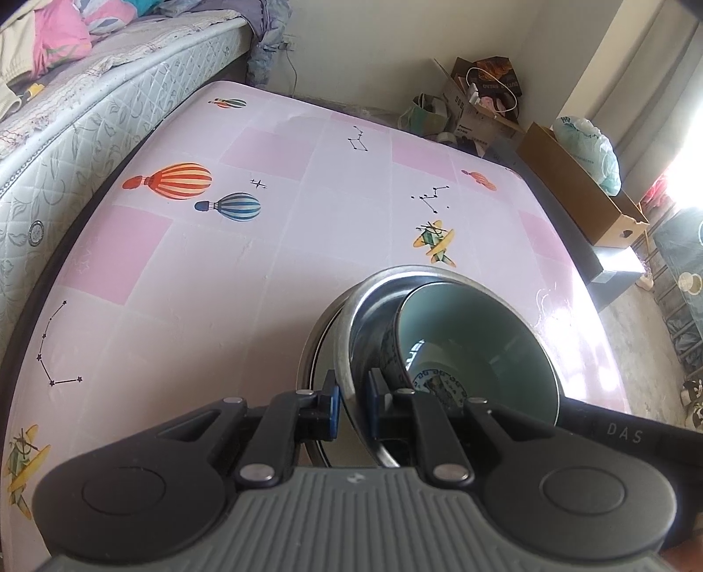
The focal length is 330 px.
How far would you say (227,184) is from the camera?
0.301 meters

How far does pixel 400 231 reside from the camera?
12.92 inches

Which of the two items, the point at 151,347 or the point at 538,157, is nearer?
the point at 151,347

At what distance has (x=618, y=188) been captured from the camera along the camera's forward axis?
0.690m

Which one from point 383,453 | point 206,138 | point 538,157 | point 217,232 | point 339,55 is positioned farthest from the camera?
point 339,55

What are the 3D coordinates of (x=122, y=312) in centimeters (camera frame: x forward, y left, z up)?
(19.6, 16.9, -0.9)

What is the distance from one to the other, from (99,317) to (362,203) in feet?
0.896

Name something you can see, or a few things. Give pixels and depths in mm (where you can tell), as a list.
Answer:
- tilted pale green ceramic bowl (479,334): 201 mm
- pink patterned table (263,229): 280 mm
- steel plate (314,352): 165 mm
- mattress (88,114)
- cardboard box (580,198): 651 mm
- steel bowl (373,321): 168 mm

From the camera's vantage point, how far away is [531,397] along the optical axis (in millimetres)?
174

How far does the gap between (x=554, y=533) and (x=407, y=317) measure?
15.1cm

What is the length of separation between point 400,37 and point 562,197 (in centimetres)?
122.0

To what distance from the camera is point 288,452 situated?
0.067 m

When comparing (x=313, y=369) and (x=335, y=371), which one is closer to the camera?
(x=335, y=371)

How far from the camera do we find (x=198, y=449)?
64 millimetres

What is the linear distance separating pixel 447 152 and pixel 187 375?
488mm

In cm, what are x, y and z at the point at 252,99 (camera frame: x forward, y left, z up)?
(41.8, 15.5, 30.8)

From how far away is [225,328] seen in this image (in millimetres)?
217

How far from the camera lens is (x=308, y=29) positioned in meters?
1.213
